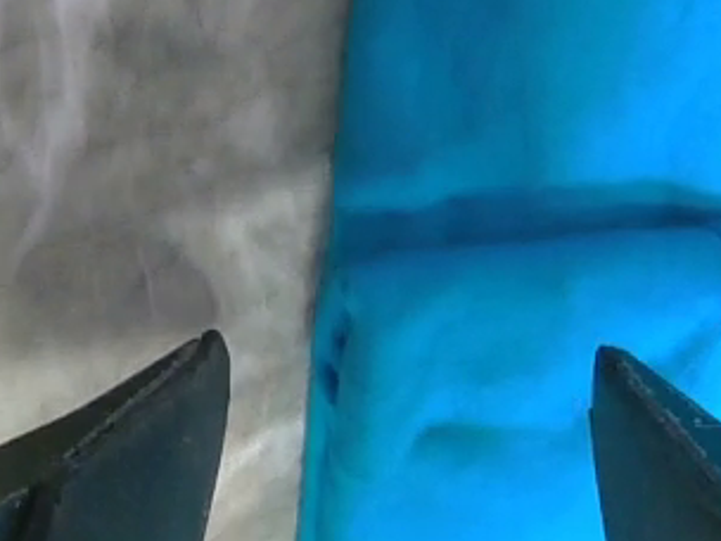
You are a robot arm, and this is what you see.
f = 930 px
In this picture, how far from the camera is the surface at (613, 46)?
Answer: around 0.149 m
In this picture, how far from the camera is the surface at (480, 110)?
Answer: around 0.148 m
In this picture, how far from the camera is the surface at (117, 421)?
Answer: around 0.110 m
In this picture, how far from the camera is the surface at (366, 198)?
Answer: around 0.149 m
